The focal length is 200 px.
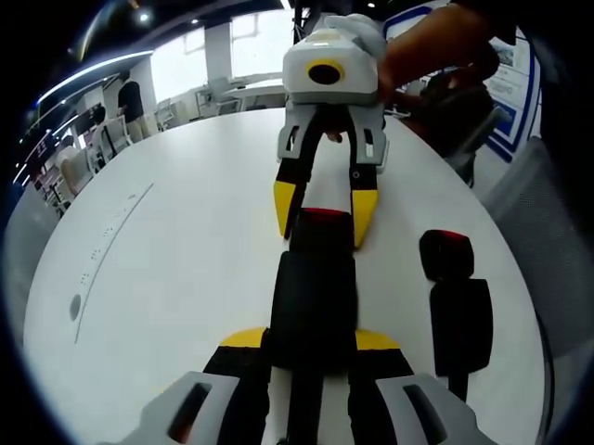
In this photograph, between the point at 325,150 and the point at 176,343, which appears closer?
the point at 176,343

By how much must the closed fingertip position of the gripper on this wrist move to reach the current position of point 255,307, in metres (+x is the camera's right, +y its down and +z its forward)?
(-0.040, -0.007, 0.020)

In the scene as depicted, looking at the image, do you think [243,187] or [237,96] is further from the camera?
[237,96]

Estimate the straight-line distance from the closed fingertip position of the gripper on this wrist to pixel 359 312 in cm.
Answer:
3.9

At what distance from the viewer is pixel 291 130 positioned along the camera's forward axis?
0.16 m

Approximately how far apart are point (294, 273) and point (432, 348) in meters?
0.12

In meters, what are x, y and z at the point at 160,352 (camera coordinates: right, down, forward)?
(-0.115, 0.092, 0.103)

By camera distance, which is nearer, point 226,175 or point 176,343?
point 176,343

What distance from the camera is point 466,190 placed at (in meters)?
0.24

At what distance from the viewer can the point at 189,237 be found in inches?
7.09

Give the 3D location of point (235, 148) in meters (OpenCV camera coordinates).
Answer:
(-0.130, -0.163, 0.319)

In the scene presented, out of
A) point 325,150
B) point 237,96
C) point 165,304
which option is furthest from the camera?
point 237,96

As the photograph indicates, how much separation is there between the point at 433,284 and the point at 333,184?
0.527ft

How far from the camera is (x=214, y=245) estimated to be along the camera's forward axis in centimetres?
17.3

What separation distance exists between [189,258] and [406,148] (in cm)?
40.2

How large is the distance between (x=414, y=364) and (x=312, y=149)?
0.656 feet

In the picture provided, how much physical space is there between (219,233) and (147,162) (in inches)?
15.36

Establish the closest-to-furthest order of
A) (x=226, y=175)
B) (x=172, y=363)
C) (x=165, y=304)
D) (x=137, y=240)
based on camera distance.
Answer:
(x=172, y=363)
(x=165, y=304)
(x=137, y=240)
(x=226, y=175)

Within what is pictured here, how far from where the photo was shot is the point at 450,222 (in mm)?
192

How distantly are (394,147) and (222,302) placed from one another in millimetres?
374

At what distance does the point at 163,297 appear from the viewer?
0.444ft

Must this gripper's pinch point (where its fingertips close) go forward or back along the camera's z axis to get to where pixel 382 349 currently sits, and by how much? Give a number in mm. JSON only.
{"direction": "back", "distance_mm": 36}

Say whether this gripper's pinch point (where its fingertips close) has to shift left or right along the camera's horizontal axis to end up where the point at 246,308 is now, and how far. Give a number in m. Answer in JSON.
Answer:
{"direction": "left", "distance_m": 0.047}

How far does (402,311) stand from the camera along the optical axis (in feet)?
0.42

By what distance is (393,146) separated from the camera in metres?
0.33

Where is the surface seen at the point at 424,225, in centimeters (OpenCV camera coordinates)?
(13.1, -1.3, 18.7)

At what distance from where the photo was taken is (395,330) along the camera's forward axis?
0.395 feet
